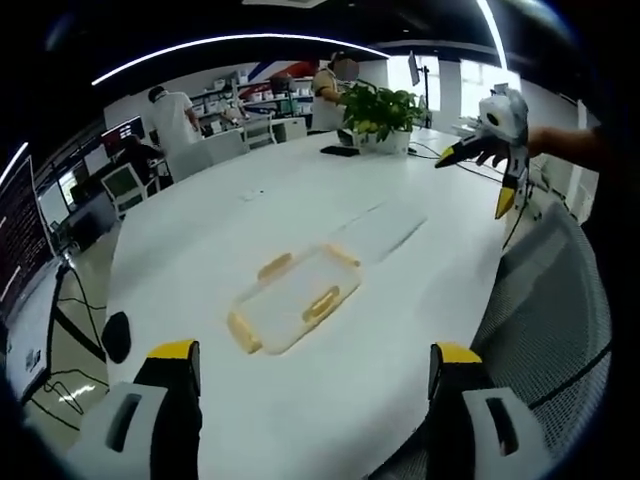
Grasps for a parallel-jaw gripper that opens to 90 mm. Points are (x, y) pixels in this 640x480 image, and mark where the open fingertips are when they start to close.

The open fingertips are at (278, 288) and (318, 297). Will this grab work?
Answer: No

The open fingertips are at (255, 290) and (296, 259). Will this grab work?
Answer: Yes

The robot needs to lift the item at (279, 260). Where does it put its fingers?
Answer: [[254, 291], [298, 259]]

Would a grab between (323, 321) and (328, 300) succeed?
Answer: No

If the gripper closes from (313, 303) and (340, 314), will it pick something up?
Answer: Yes

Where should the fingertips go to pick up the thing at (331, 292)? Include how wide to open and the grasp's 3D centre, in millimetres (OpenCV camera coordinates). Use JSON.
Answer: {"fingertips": [[320, 292], [346, 315]], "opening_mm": 49, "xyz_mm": [20, 73, 265]}

